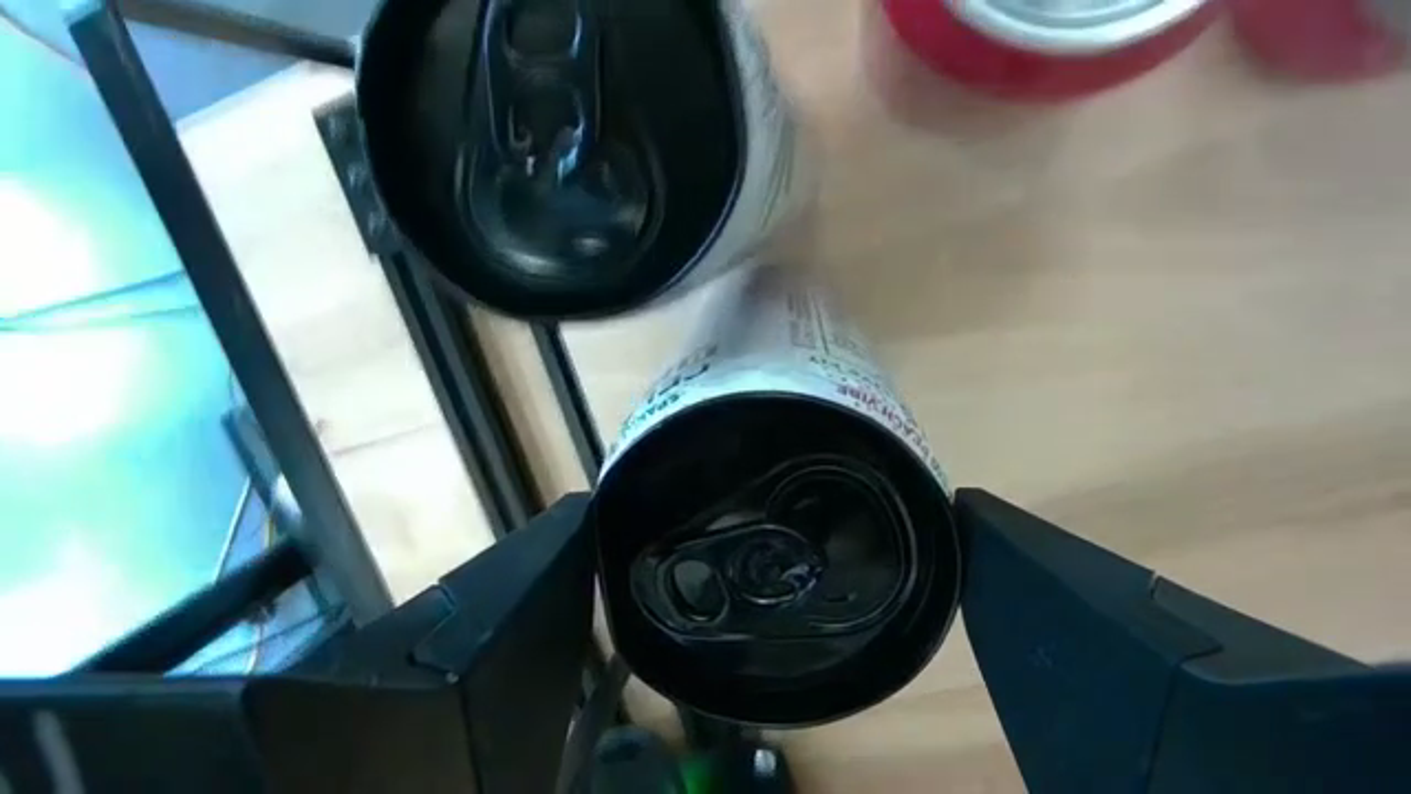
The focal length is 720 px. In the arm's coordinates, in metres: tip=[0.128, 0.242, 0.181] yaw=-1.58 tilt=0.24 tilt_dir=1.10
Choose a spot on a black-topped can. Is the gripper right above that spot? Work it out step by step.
Black-topped can: pixel (781, 543)
Going straight down, the gripper lands at: (776, 528)
Error right in the image: about 0.001 m
Error up in the image: about 0.001 m
Image right, in the arm's axes = (cos(yaw), sin(yaw)) = (cos(-1.58), sin(-1.58)) = (-0.009, -1.000)
Image up, in the arm's axes = (-sin(yaw), cos(yaw)) = (1.000, -0.009)
Move = error right * image right + error up * image up = 0.001 * (-0.009, -1.000) + 0.001 * (1.000, -0.009) = (0.001, -0.001) m
New position = tip + move = (0.128, 0.242) + (0.001, -0.001) = (0.129, 0.241) m
Length of the move = sqrt(0.001^2 + (-0.001)^2) = 0.001 m
Lined up (within 0.02 m)? 0.001 < 0.02, so yes
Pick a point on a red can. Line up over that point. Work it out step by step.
Red can: pixel (1041, 51)
Going straight down, the gripper lands at: (776, 528)
Error right in the image: about 0.036 m
Error up in the image: about 0.071 m
Image right, in the arm's axes = (cos(yaw), sin(yaw)) = (cos(-1.58), sin(-1.58)) = (-0.009, -1.000)
Image up, in the arm's axes = (-sin(yaw), cos(yaw)) = (1.000, -0.009)
Move = error right * image right + error up * image up = 0.036 * (-0.009, -1.000) + 0.071 * (1.000, -0.009) = (0.071, -0.037) m
New position = tip + move = (0.128, 0.242) + (0.071, -0.037) = (0.199, 0.205) m
Length of the move = sqrt(0.071^2 + (-0.037)^2) = 0.080 m
Already lined up (within 0.02 m)? 0.080 >= 0.02, so no
